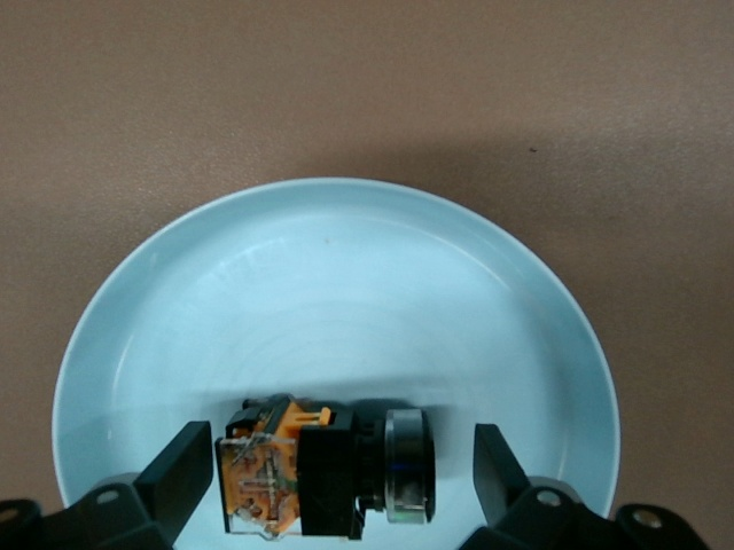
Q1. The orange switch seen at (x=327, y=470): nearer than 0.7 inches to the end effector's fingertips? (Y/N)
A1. N

